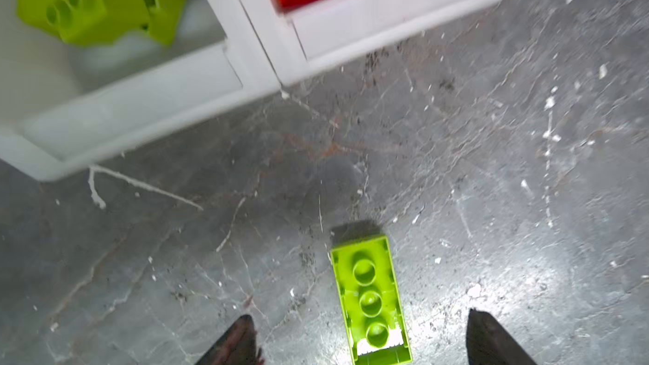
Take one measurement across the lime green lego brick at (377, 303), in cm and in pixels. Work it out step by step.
True size ≈ 3.1 cm
Endpoints: (342, 311), (399, 299)
Size in pixels = √((399 - 342)² + (311 - 299)²) = 58 px
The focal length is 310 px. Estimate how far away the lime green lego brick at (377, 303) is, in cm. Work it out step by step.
Distance from the camera = focal length · true size / size in pixels = 310 · 3.1 / 58 = 16.6 cm
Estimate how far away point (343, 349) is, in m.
0.177
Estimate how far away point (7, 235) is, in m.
0.174
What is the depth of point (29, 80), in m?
0.146
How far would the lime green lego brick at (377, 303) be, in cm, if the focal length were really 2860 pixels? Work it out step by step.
Distance from the camera = focal length · true size / size in pixels = 2860 · 3.1 / 58 = 152.9 cm
